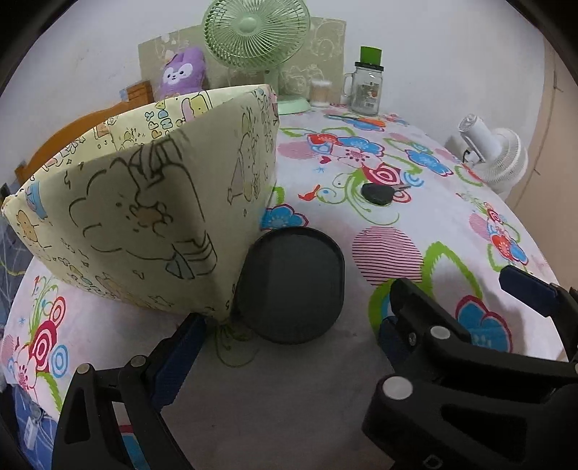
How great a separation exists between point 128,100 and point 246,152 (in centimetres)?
67.3

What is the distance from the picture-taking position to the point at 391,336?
8.4 cm

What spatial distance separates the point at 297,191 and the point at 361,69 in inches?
17.38

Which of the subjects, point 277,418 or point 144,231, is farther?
point 277,418

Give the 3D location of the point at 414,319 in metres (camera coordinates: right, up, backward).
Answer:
(0.047, -0.025, -0.073)

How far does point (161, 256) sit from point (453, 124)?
37.30 inches

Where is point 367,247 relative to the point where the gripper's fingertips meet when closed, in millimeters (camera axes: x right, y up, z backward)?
(56, 39, -25)

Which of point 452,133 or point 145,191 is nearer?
point 145,191

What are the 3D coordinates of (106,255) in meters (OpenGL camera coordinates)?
(-0.079, -0.001, -0.071)

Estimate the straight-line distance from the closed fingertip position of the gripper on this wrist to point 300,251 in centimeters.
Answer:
3.6

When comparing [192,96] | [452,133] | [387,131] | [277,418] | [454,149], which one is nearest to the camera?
[277,418]

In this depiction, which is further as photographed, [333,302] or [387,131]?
[387,131]

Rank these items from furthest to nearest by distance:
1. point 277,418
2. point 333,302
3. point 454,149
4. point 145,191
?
point 454,149 → point 333,302 → point 277,418 → point 145,191

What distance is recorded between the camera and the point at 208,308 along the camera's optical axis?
97 mm

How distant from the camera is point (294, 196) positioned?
196mm

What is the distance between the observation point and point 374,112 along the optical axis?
1.446ft

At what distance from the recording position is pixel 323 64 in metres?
0.453

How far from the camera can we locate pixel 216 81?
0.463 m

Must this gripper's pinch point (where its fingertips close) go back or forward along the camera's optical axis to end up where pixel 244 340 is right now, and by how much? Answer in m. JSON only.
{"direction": "back", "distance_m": 0.020}

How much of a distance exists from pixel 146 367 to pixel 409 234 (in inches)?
7.62

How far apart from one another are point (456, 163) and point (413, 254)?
30.4 cm

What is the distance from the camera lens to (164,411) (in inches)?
3.11

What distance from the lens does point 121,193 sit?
0.048 metres

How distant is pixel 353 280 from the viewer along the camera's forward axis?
0.447 ft

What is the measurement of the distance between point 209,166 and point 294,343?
3.35 inches

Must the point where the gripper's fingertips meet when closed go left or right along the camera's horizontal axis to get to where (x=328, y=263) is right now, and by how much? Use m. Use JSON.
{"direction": "right", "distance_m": 0.023}

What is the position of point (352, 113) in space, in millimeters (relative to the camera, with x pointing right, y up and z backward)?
(151, 343, -454)
